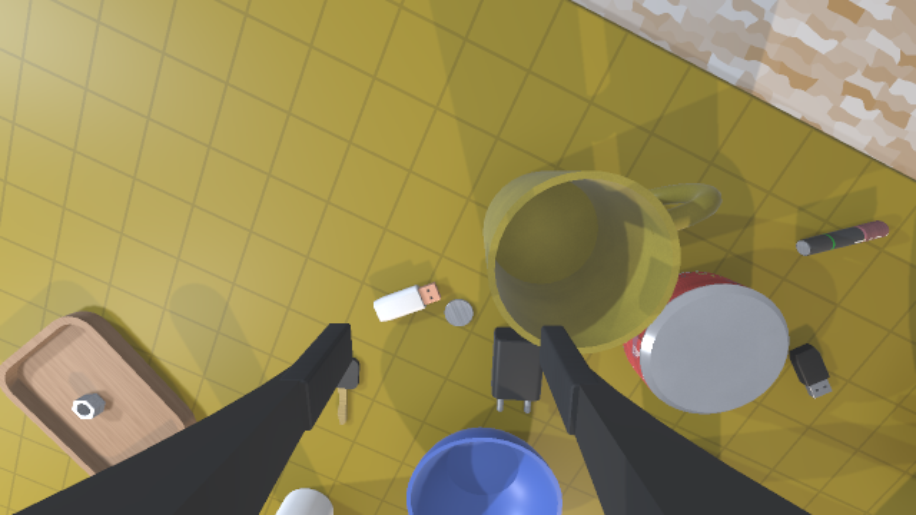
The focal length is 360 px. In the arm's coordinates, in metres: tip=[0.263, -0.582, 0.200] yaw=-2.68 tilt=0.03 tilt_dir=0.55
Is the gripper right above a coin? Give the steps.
Coin: pixel (458, 312)
Spot straight below the gripper: (459, 267)
Offset right in the picture ≈ 0.000 m
Offset up in the picture ≈ -0.032 m
Picture right, in the arm's axes = (cos(yaw), sin(yaw)) = (cos(-2.68), sin(-2.68)) = (-0.895, -0.445)
Picture up, in the arm's axes = (-sin(yaw), cos(yaw)) = (0.445, -0.895)
Move = offset right · picture right + offset up · picture up = 0.000 · (-0.895, -0.445) + (-0.032) · (0.445, -0.895) = (-0.014, 0.029) m
Goal = tip + move = (0.263, -0.582) + (-0.014, 0.029) = (0.249, -0.553) m
Length of the move = √((-0.014)² + 0.029²) = 0.032 m
Lined up (within 0.02 m)? 0.032 ≥ 0.02, so no
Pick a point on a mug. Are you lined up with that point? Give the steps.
Mug: pixel (587, 252)
Spot straight below the gripper: (459, 267)
Offset right in the picture ≈ 0.083 m
Offset up in the picture ≈ 0.012 m
Picture right, in the arm's axes = (cos(yaw), sin(yaw)) = (cos(-2.68), sin(-2.68)) = (-0.895, -0.445)
Picture up, in the arm's axes = (-sin(yaw), cos(yaw)) = (0.445, -0.895)
Move = offset right · picture right + offset up · picture up = 0.083 · (-0.895, -0.445) + 0.012 · (0.445, -0.895) = (-0.069, -0.048) m
Goal = tip + move = (0.263, -0.582) + (-0.069, -0.048) = (0.194, -0.630) m
Length of the move = √((-0.069)² + (-0.048)²) = 0.084 m
Lined up (within 0.02 m)? 0.084 ≥ 0.02, so no
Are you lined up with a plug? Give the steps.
Plug: pixel (405, 301)
Spot straight below the gripper: (459, 267)
Offset right in the picture ≈ -0.035 m
Offset up in the picture ≈ -0.022 m
Picture right, in the arm's axes = (cos(yaw), sin(yaw)) = (cos(-2.68), sin(-2.68)) = (-0.895, -0.445)
Picture up, in the arm's axes = (-sin(yaw), cos(yaw)) = (0.445, -0.895)
Move = offset right · picture right + offset up · picture up = -0.035 · (-0.895, -0.445) + (-0.022) · (0.445, -0.895) = (0.022, 0.035) m
Goal = tip + move = (0.263, -0.582) + (0.022, 0.035) = (0.285, -0.547) m
Length of the move = √(0.022² + 0.035²) = 0.041 m
Lined up (within 0.02 m)? 0.041 ≥ 0.02, so no
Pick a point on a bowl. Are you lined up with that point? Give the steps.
Bowl: pixel (483, 477)
Spot straight below the gripper: (459, 267)
Offset right in the picture ≈ 0.020 m
Offset up in the picture ≈ -0.166 m
Picture right, in the arm's axes = (cos(yaw), sin(yaw)) = (cos(-2.68), sin(-2.68)) = (-0.895, -0.445)
Picture up, in the arm's axes = (-sin(yaw), cos(yaw)) = (0.445, -0.895)
Move = offset right · picture right + offset up · picture up = 0.020 · (-0.895, -0.445) + (-0.166) · (0.445, -0.895) = (-0.092, 0.140) m
Goal = tip + move = (0.263, -0.582) + (-0.092, 0.140) = (0.171, -0.442) m
Length of the move = √((-0.092)² + 0.140²) = 0.168 m
Lined up (within 0.02 m)? 0.168 ≥ 0.02, so no
